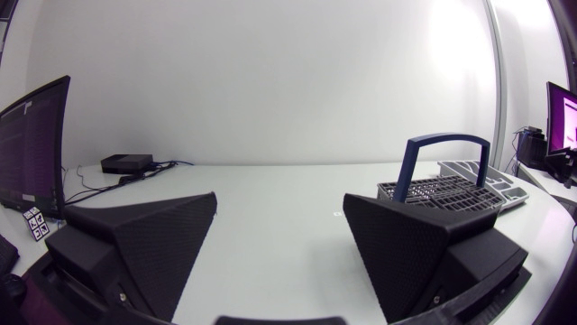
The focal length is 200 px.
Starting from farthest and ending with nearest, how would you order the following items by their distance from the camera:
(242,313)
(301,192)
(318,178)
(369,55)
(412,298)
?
(369,55) > (318,178) > (301,192) > (242,313) > (412,298)

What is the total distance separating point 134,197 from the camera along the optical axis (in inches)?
19.01

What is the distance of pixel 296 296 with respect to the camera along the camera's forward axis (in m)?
0.23

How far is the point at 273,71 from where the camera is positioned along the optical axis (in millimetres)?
728

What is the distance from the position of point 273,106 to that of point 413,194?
59.7 cm

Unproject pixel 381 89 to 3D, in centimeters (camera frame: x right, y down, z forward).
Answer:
(42.2, -23.9, 75.1)

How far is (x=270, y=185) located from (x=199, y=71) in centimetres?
51.1

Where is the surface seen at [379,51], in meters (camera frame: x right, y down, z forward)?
(0.410, -0.395, 0.711)

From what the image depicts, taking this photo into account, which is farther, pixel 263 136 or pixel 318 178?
pixel 263 136

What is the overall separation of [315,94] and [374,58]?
0.996 feet

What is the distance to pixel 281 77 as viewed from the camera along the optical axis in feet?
2.41

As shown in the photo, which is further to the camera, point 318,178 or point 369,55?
point 369,55

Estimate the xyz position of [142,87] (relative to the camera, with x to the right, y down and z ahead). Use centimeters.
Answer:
(-60.0, -26.3, 72.1)

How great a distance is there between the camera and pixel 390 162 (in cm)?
81.5

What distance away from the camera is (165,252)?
61 mm

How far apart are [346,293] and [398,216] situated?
0.799 ft

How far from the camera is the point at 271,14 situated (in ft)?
2.20

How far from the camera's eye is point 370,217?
8.4 centimetres

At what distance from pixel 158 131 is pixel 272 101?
51.0 cm

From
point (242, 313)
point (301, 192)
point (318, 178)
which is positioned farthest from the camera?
point (318, 178)

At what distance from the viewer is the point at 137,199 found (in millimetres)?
475

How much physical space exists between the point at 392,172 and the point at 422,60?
0.55 metres

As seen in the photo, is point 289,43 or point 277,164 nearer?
point 289,43
